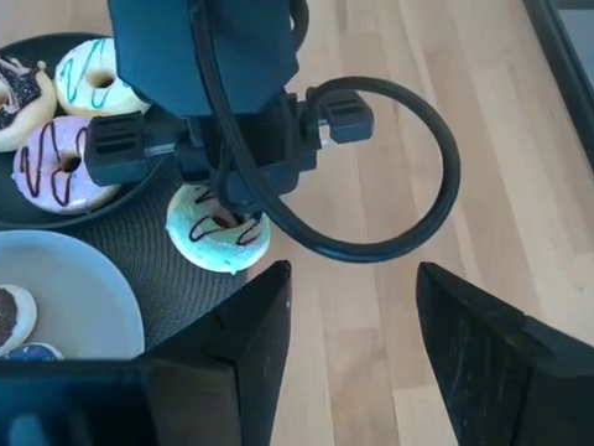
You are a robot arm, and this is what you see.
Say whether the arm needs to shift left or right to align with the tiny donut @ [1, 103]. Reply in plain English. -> Hmm, left.
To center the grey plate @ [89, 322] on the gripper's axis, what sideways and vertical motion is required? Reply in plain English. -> You'd move 182 millimeters to the left and 120 millimeters down.
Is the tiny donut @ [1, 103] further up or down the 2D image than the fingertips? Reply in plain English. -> The tiny donut @ [1, 103] is further up in the 2D image.
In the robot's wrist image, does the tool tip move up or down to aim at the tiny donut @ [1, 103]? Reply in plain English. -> I'd say up.
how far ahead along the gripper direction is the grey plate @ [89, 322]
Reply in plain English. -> Around 156 millimeters to go.
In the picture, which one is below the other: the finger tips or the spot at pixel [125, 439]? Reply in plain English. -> In the picture, the spot at pixel [125, 439] is below the finger tips.
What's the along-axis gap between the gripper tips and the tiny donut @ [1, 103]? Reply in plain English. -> Approx. 242 millimeters.
